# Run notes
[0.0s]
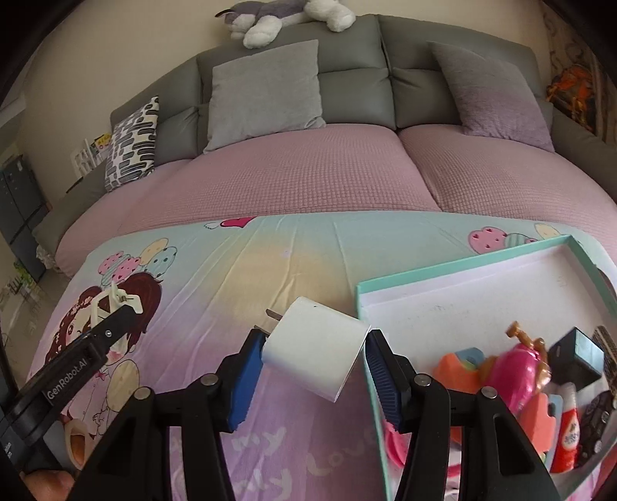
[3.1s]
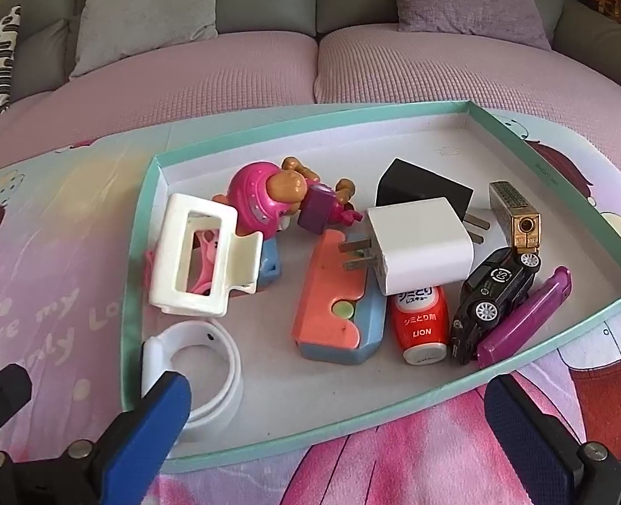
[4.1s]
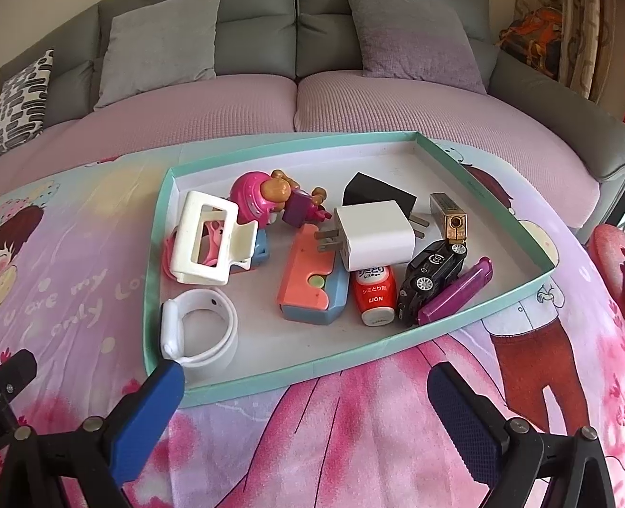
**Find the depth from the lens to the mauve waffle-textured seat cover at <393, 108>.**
Roughly 476 mm

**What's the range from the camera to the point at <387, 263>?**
Roughly 173 mm

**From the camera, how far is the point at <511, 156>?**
Roughly 452 mm

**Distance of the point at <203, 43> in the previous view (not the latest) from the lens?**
Roughly 653 mm

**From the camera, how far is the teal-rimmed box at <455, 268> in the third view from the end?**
Roughly 173 mm

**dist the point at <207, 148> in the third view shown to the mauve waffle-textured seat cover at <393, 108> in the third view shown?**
Roughly 336 mm

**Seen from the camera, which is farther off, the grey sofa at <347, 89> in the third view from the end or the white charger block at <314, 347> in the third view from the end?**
The grey sofa

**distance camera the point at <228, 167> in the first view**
Roughly 494 mm

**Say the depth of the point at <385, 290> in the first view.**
Roughly 181 mm

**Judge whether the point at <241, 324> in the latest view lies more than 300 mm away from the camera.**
No

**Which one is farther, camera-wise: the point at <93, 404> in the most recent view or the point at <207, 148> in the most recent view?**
The point at <207, 148> in the most recent view

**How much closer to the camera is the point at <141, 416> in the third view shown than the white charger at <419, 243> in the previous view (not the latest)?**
81 mm

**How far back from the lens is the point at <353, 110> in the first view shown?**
Roughly 639 mm

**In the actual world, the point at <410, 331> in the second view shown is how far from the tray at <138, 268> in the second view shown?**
Roughly 154 mm

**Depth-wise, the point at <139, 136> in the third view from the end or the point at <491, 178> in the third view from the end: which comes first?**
The point at <491, 178> in the third view from the end

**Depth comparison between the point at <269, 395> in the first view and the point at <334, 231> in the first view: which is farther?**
The point at <334, 231> in the first view

